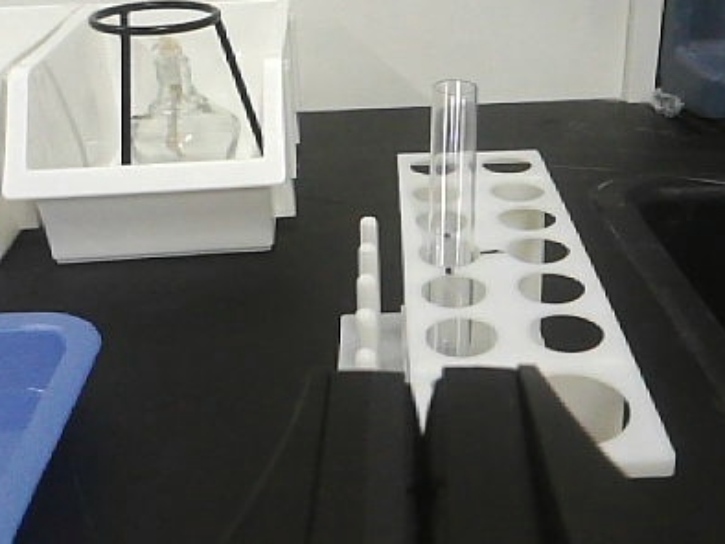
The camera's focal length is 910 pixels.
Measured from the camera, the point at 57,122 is 0.570 m away.
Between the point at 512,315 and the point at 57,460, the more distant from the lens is the point at 57,460.
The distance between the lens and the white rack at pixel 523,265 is 0.331 m.
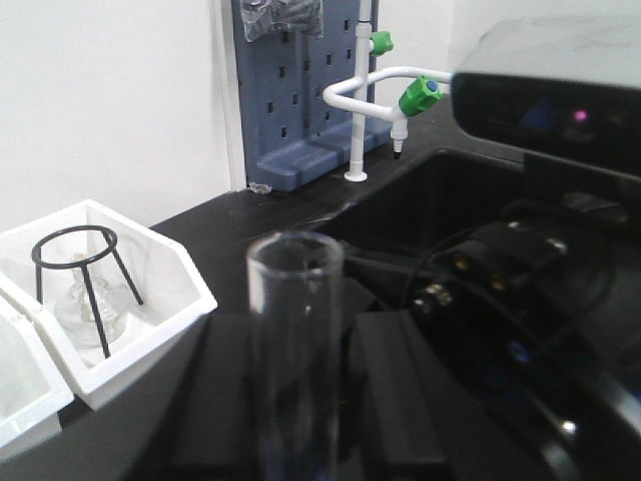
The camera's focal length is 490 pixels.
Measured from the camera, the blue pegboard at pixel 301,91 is 0.937 m away.
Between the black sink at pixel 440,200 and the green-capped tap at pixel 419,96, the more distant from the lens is the black sink.
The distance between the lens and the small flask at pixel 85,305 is 0.516 m.
